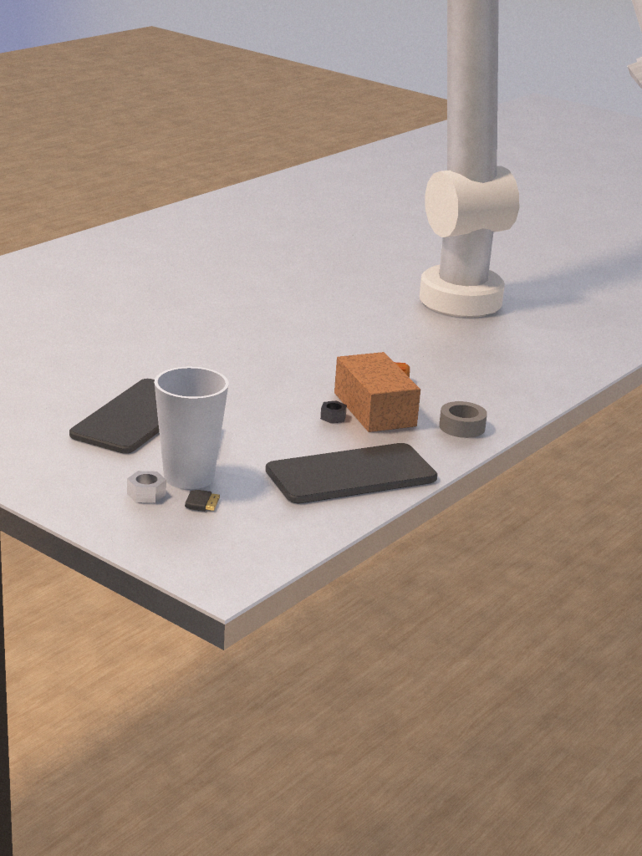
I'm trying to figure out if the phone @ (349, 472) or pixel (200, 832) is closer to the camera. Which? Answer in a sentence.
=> The phone @ (349, 472) sits closer.
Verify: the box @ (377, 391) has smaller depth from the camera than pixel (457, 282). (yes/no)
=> Yes.
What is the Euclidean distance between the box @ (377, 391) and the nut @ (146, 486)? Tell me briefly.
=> Best guess: 0.29 metres.
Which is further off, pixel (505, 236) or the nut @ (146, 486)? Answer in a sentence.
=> Pixel (505, 236) is farther.
